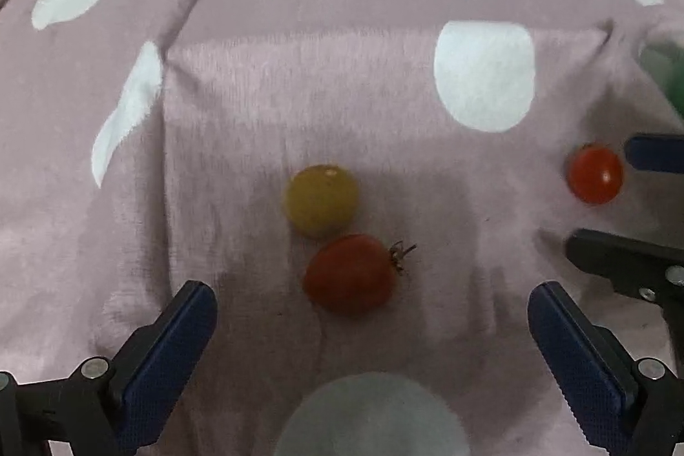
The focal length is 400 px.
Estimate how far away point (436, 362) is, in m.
0.129
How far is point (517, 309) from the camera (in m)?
0.143
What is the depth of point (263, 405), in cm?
11.1
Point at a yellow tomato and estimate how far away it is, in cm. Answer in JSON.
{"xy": [321, 199], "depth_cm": 14.2}
